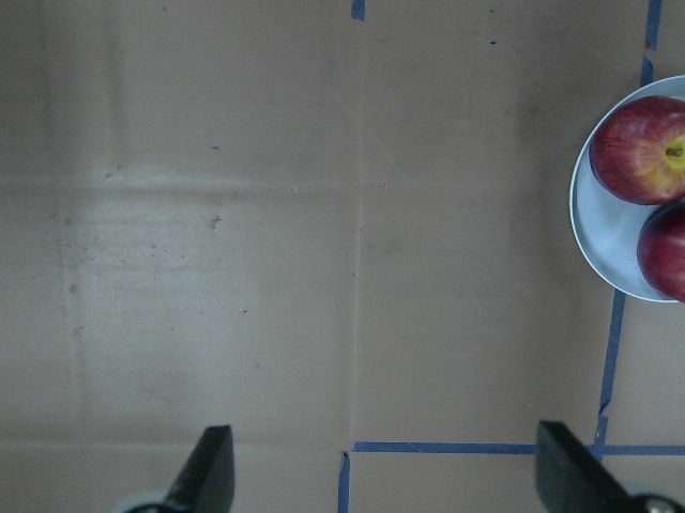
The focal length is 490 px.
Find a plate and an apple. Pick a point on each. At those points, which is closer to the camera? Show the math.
Plate: pixel (607, 223), depth ≈ 41.8 cm
Apple: pixel (638, 144), depth ≈ 34.3 cm
Compare the depths: 34.3 < 41.8
Closer to the camera: apple
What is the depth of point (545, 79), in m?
0.402
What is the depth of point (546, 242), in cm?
42.7
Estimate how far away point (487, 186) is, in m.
0.417
